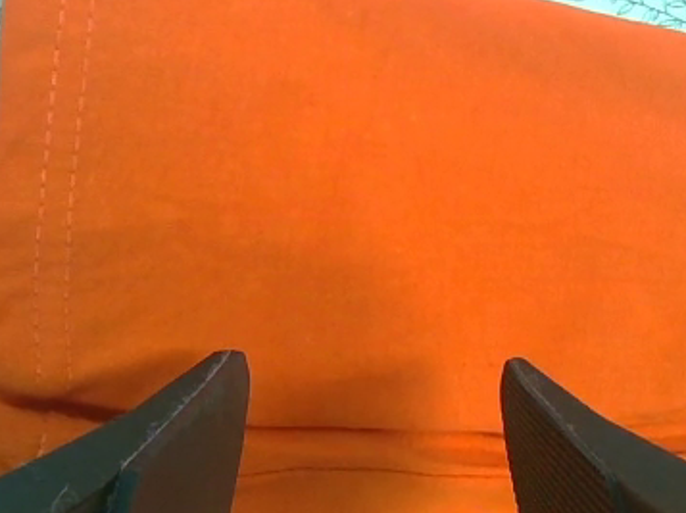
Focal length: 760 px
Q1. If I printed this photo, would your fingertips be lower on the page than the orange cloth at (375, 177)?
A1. yes

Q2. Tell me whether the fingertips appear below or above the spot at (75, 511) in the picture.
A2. above

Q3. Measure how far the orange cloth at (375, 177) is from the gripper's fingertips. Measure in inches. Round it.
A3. around 2 in

